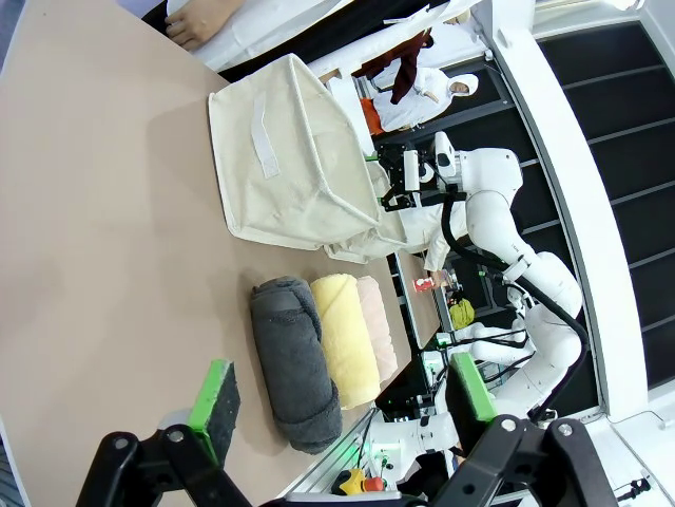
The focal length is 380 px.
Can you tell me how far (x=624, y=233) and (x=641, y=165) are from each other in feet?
2.75

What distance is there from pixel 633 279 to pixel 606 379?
115.6 cm

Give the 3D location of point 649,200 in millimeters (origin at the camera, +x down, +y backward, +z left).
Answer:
(-669, -3258, -3523)

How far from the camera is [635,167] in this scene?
330.7 cm

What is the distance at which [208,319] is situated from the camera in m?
0.38

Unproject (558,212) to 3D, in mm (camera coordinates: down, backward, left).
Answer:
(-538, -3893, -2555)

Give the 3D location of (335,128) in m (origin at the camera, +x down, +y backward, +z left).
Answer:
(-0.249, -0.700, 0.002)

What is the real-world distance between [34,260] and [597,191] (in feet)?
15.03

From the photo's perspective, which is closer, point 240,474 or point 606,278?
point 240,474

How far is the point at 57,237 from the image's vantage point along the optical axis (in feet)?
0.76

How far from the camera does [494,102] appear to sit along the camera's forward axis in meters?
4.09

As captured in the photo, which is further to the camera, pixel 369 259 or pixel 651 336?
pixel 651 336

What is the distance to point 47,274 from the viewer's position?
216 millimetres

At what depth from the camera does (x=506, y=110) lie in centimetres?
408.7

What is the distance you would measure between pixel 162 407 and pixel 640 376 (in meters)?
4.78

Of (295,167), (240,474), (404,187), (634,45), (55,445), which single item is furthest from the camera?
(634,45)

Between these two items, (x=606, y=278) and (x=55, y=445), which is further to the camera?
(x=606, y=278)

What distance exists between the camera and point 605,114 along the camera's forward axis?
3.40 meters

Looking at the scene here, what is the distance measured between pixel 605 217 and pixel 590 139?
884 millimetres

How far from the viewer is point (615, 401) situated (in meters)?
3.29

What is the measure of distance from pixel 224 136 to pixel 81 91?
217 mm

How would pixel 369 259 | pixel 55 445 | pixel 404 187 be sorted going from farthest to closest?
pixel 369 259
pixel 404 187
pixel 55 445

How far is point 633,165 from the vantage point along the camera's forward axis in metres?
3.31
